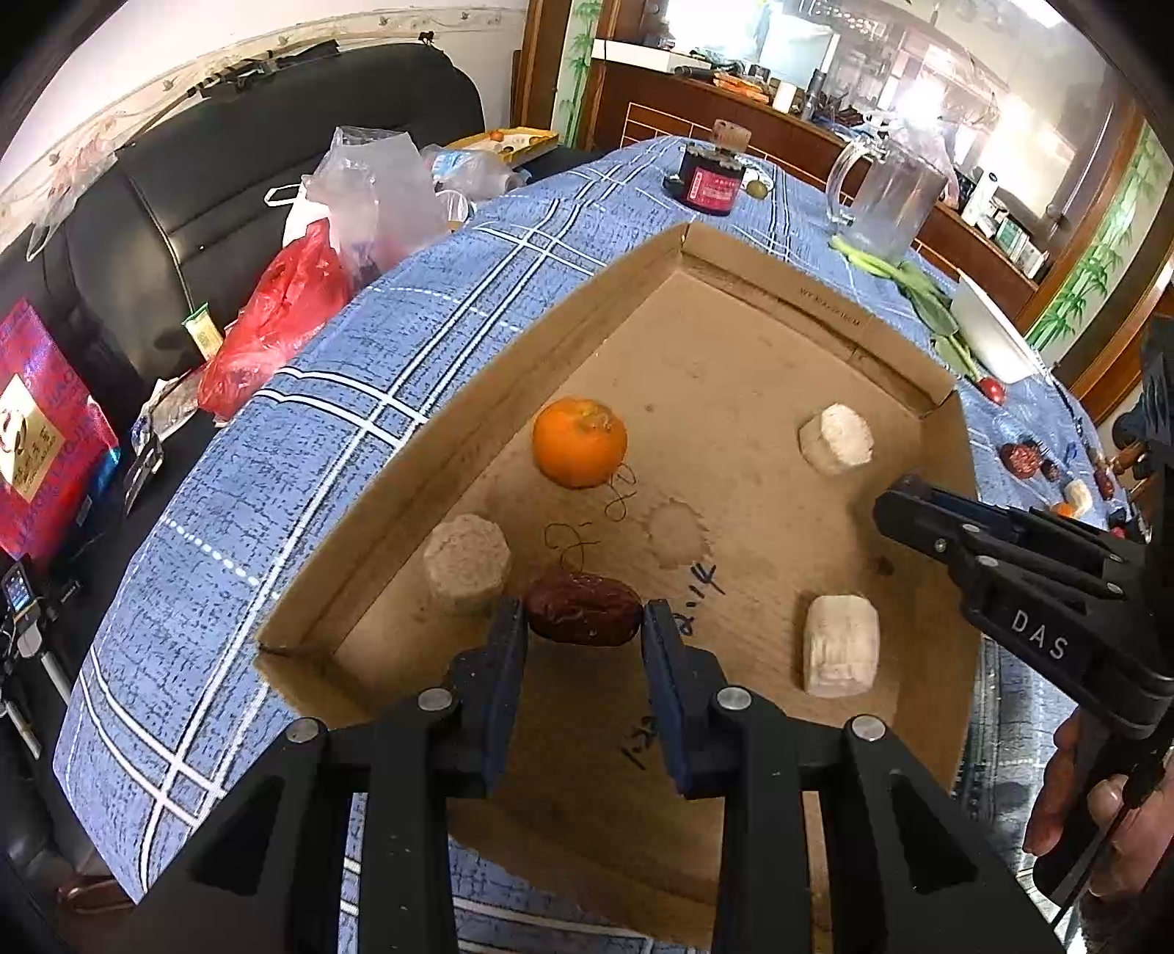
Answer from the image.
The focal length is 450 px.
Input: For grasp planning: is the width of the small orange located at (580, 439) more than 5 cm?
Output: no
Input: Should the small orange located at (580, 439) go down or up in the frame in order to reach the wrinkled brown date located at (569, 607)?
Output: down
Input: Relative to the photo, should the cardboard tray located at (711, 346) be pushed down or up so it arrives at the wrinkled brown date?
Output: down
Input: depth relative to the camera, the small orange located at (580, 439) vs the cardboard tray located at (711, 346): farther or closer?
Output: closer
